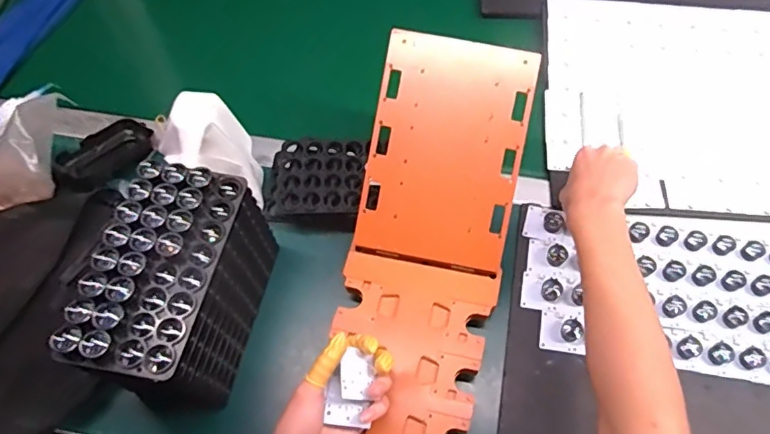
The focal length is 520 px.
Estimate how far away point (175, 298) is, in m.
0.460
